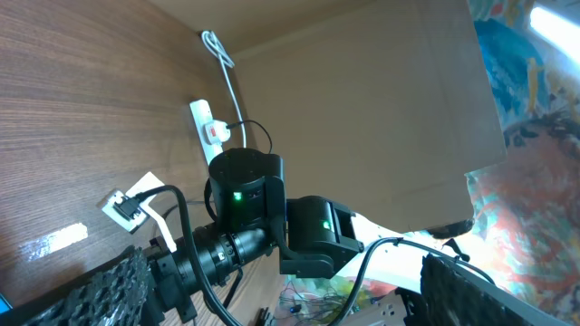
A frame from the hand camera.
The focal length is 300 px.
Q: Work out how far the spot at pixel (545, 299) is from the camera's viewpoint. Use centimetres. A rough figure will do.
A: 243
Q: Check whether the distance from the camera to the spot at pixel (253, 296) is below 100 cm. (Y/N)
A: Y.
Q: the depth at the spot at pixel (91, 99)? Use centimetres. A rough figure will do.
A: 38
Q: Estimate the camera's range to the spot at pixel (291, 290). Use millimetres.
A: 2591
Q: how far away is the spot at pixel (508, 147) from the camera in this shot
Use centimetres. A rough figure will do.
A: 229
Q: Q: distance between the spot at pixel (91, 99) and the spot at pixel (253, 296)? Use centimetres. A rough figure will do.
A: 53
